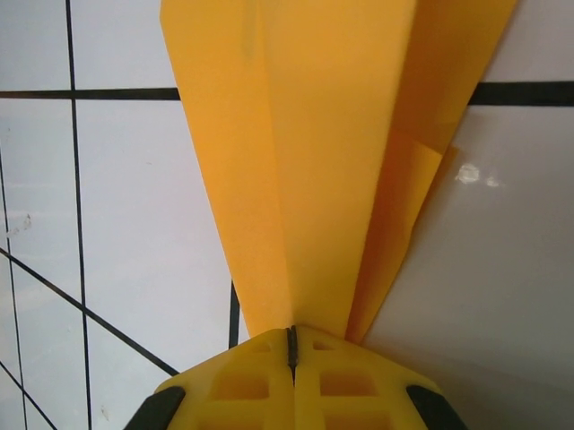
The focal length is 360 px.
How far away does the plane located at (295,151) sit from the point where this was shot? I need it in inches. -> Roughly 3.1 in from the viewpoint.
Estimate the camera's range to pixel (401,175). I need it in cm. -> 6.8 cm or so.
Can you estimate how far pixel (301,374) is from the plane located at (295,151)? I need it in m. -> Around 0.046 m.
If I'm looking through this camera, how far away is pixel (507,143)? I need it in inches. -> Roughly 2.4 in from the viewpoint.
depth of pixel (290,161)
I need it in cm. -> Estimated at 8.1 cm.
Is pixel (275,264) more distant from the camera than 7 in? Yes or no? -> no
